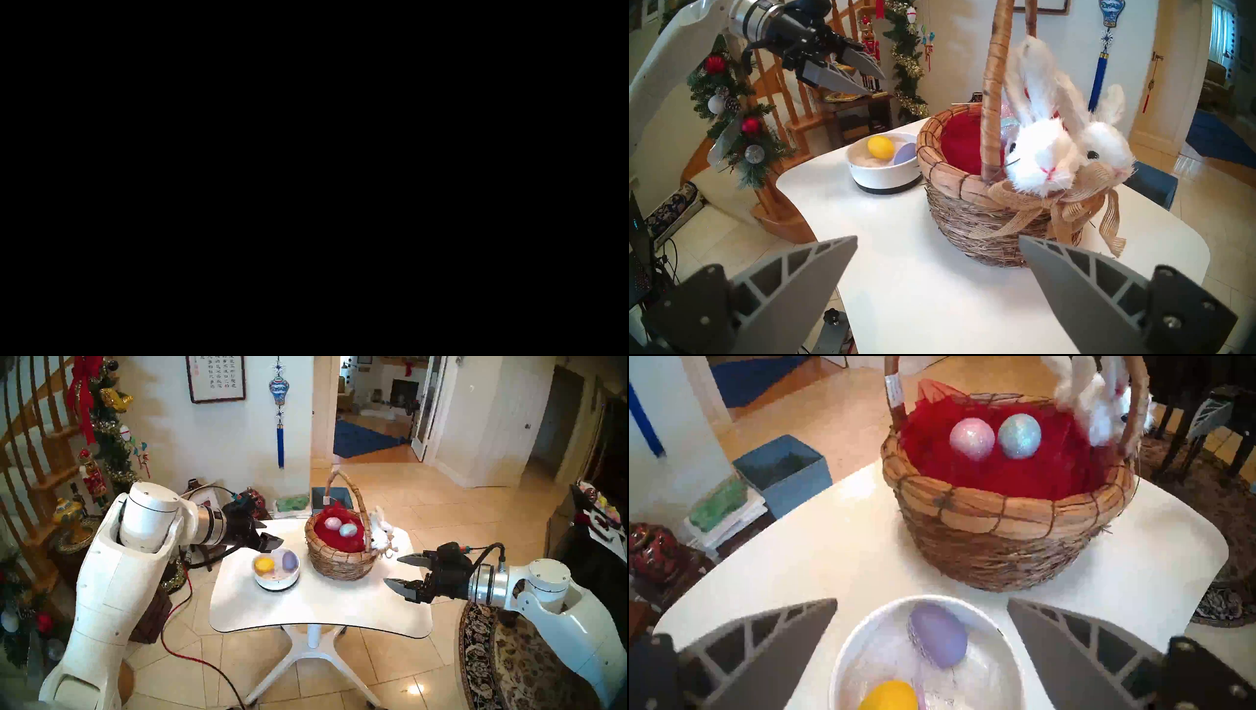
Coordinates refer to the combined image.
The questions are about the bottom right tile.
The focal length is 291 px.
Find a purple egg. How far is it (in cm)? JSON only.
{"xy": [937, 634], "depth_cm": 21.7}
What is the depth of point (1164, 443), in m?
1.851
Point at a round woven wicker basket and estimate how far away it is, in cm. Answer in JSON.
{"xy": [1003, 532], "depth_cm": 20.8}
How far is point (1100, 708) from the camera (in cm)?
6.3
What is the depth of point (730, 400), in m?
2.795
